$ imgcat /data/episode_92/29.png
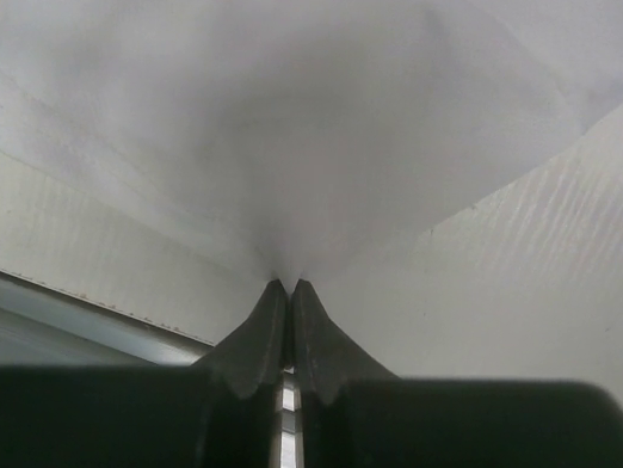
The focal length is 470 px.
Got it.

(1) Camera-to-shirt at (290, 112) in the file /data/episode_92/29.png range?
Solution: approximately 15.2 cm
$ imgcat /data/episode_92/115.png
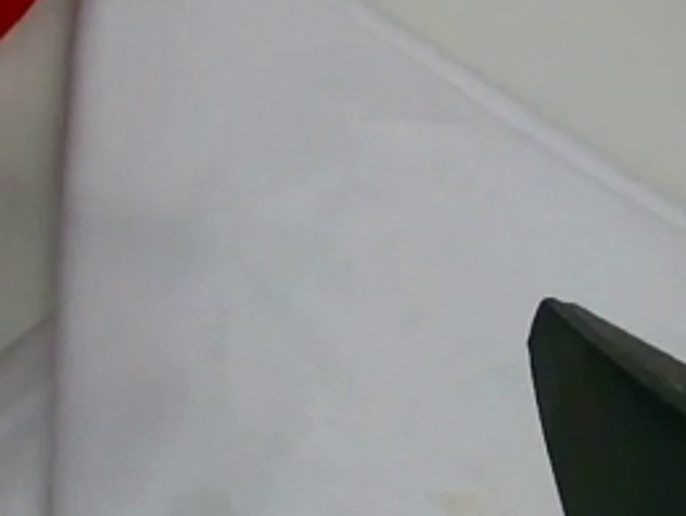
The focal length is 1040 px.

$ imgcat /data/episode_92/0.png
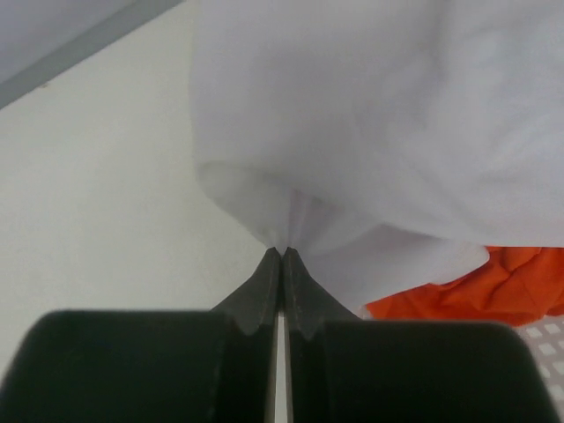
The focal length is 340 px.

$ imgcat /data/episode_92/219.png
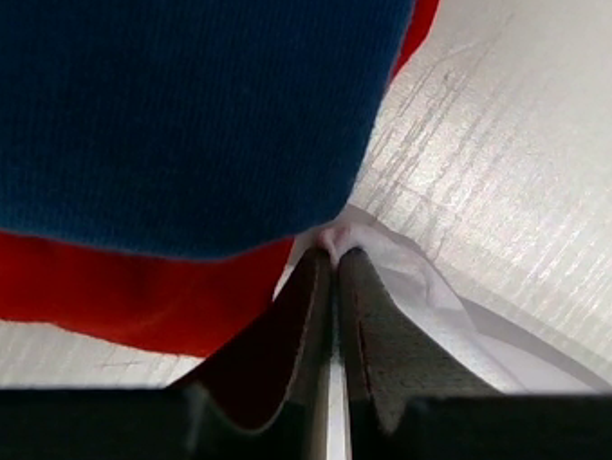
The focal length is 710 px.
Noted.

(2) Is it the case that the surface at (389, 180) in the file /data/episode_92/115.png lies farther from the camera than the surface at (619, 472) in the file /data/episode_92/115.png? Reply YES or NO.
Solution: YES
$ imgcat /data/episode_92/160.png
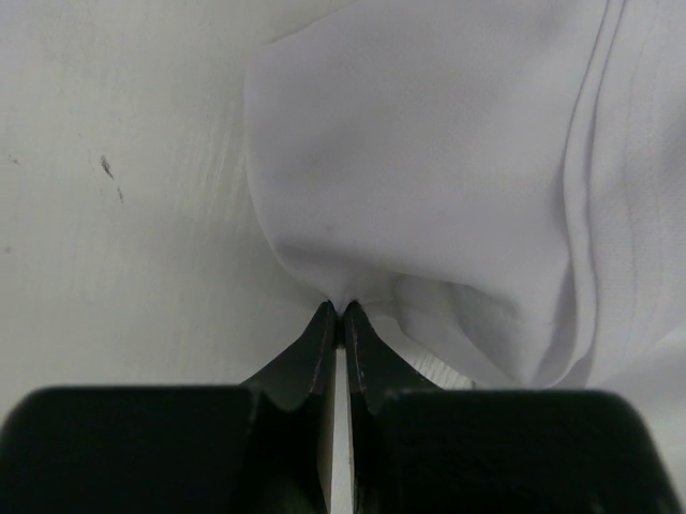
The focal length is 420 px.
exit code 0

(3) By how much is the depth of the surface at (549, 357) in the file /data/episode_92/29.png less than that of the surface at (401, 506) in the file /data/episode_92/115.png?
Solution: 14.8 cm
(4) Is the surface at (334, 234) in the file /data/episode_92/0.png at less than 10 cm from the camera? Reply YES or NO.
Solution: NO
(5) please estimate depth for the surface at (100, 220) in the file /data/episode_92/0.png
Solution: approximately 34.4 cm
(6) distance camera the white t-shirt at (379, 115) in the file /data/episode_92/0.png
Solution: approximately 21.8 cm
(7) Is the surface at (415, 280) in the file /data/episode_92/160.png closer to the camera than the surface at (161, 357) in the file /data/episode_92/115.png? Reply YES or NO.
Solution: YES
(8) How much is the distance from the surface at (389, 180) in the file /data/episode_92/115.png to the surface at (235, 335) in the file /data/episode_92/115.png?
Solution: approximately 7.2 cm
